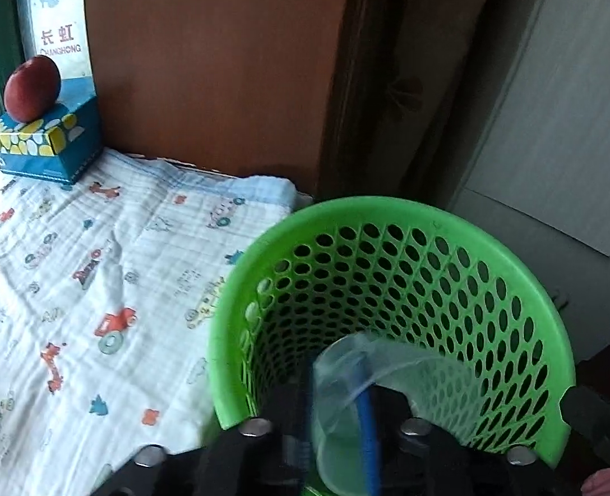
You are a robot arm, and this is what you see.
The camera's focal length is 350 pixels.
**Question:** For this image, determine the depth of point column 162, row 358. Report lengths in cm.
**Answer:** 23.4 centimetres

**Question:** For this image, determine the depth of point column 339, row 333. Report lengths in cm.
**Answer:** 40.9 centimetres

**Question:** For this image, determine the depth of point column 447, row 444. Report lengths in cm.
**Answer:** 6.6 centimetres

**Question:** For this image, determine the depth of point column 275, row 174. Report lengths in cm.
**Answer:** 36.6 centimetres

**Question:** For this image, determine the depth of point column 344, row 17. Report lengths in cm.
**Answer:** 23.1 centimetres

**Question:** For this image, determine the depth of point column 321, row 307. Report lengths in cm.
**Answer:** 35.7 centimetres

